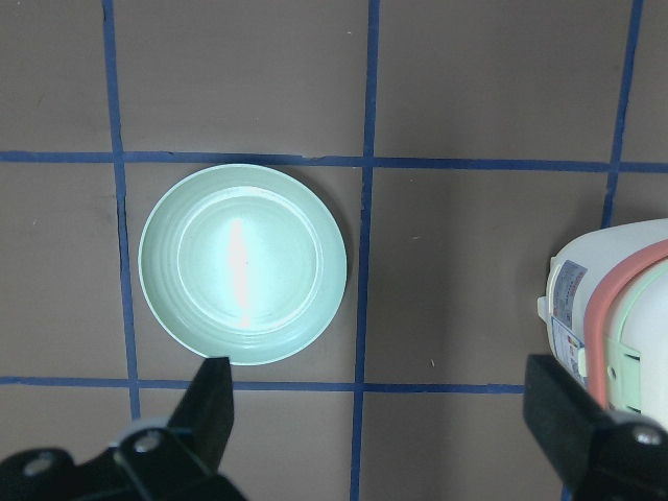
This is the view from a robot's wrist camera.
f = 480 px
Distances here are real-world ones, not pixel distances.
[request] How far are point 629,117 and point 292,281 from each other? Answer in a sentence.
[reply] The distance is about 0.367 metres.
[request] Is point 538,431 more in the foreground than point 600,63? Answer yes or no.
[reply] yes
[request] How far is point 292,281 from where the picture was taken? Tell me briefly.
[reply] Roughly 0.485 metres.
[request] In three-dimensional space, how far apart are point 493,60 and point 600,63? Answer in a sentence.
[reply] The distance is about 0.104 metres.
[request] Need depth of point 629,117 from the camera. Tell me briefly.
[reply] 0.469 metres.
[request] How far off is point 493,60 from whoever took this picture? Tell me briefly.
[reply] Depth: 0.460 metres.
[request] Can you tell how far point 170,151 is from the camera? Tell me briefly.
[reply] Depth: 0.468 metres.
